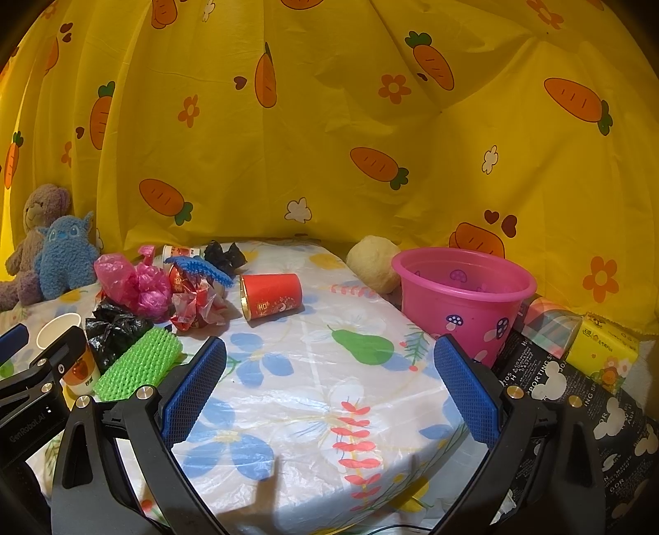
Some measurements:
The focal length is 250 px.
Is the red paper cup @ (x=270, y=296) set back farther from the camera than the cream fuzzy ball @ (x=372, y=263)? no
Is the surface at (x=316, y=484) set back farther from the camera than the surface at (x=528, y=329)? no
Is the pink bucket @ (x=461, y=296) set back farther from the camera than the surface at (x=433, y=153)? no
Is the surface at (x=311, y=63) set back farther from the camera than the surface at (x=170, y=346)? yes
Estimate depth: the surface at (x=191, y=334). Close to 30.9 cm.
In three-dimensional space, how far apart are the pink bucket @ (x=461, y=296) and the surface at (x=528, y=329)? Best guess: 26.7 cm.
